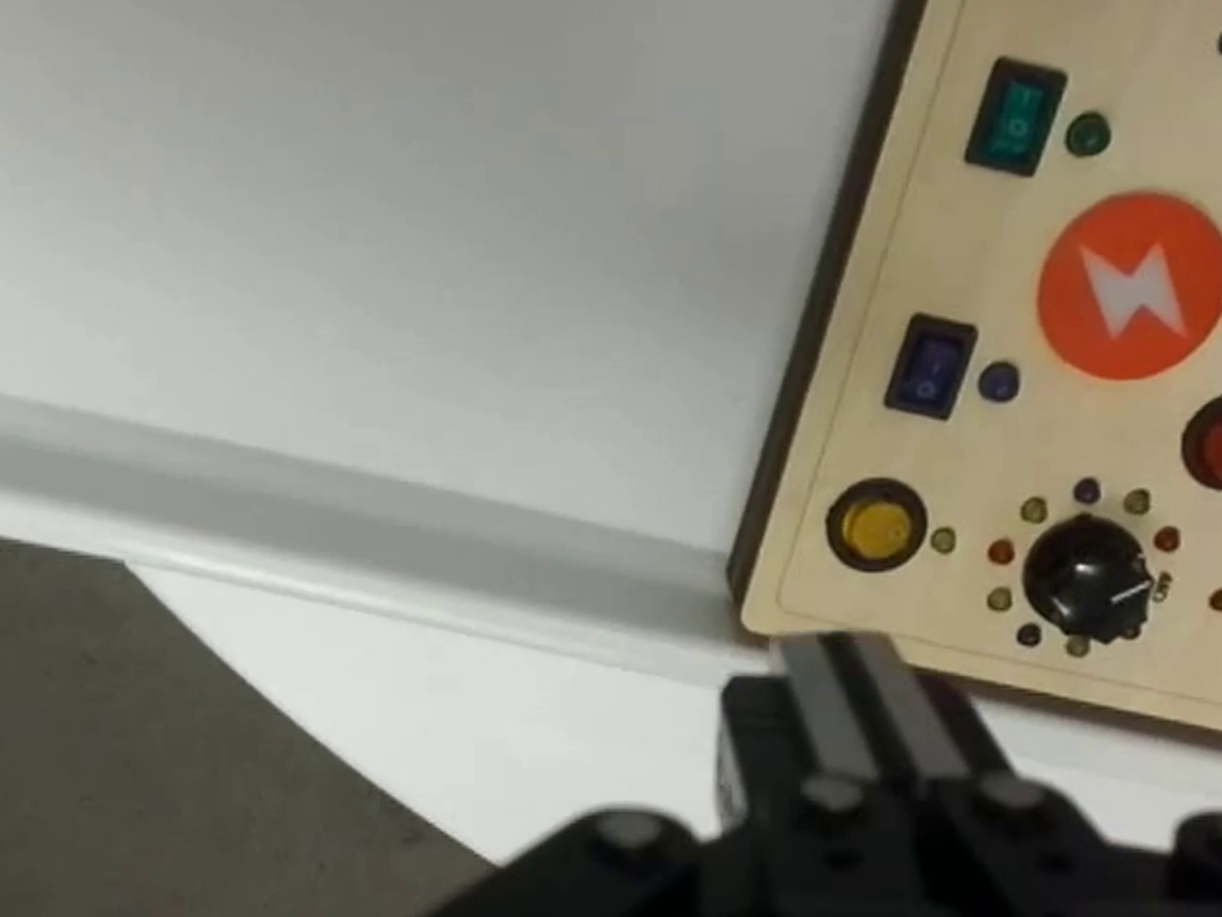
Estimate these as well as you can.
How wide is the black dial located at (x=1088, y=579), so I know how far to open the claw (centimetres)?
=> It measures about 2.8 cm.
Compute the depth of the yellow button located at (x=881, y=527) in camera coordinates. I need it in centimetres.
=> Around 33.1 cm.
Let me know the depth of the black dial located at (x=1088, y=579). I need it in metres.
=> Close to 0.329 m.
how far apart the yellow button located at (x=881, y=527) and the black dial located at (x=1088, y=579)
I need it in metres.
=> I'd say 0.049 m.
